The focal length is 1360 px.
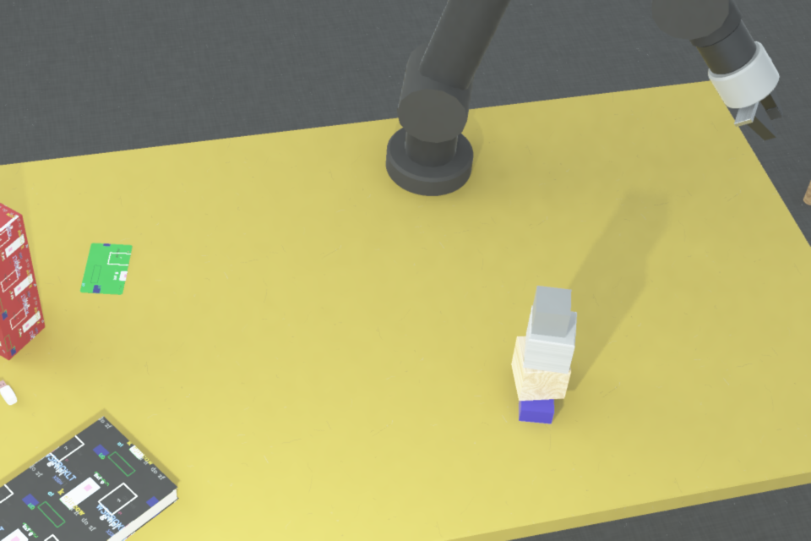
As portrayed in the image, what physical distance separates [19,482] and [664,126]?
1052mm

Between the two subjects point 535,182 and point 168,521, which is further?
point 535,182

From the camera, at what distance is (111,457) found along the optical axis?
1.537m

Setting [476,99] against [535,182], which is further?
[476,99]

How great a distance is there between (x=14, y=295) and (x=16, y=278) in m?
0.024

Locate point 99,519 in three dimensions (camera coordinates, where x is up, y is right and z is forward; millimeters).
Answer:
(-270, -333, 1483)

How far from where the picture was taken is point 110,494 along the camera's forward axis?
1.505m

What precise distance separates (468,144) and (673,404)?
18.89 inches

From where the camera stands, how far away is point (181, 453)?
157.5 cm

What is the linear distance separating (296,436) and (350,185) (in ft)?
1.398

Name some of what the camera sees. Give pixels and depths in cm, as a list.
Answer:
- cube [550, 349]: 156.1 cm
- block [551, 311]: 153.2 cm

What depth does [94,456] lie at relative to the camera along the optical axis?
1536 mm

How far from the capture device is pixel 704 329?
5.752 feet

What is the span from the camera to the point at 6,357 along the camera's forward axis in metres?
1.644

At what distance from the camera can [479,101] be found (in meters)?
3.279

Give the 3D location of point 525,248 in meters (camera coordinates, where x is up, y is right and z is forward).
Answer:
(0.029, 0.161, 1.828)

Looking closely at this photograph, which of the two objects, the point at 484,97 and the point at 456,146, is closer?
the point at 456,146

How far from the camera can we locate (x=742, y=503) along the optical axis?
2.561m
